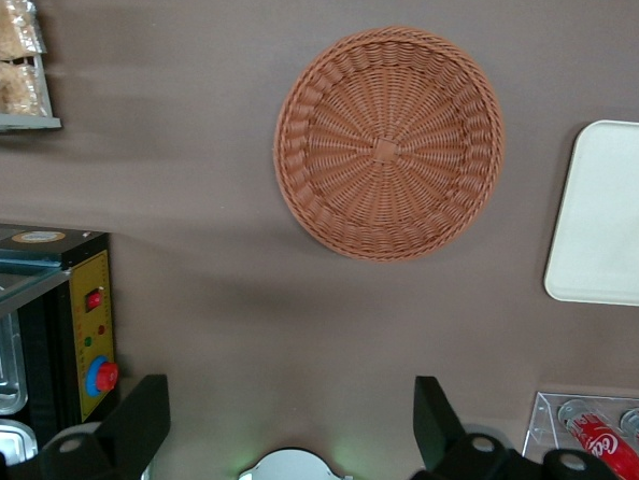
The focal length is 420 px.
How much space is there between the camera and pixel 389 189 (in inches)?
23.31

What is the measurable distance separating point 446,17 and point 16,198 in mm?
654

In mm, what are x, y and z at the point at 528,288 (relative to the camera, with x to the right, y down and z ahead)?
(322, 75, 633)

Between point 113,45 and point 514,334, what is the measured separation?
71.7 centimetres

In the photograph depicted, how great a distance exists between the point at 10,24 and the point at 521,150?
671 millimetres

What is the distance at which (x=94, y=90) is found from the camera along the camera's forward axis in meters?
0.575

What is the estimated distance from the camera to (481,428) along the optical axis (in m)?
0.687

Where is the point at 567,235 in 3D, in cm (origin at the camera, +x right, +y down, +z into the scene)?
(36.8, -0.7, 61.0)

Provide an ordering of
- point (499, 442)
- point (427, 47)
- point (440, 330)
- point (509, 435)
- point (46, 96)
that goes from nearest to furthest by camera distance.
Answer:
1. point (499, 442)
2. point (427, 47)
3. point (46, 96)
4. point (440, 330)
5. point (509, 435)

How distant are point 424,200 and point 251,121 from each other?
0.266 metres

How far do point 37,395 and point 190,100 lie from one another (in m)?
0.441

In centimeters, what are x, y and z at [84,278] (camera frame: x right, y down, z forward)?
(-31.4, 5.1, 55.8)

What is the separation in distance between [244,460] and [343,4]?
2.394ft

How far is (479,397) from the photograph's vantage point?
681mm

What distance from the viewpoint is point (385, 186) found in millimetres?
592

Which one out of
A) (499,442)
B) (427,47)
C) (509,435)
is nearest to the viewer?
(499,442)

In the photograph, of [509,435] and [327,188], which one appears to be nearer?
[327,188]

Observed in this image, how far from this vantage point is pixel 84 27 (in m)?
0.556

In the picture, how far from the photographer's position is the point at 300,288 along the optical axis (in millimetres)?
640

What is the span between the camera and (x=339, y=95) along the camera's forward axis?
56.2cm

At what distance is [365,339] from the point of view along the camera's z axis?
2.161 ft
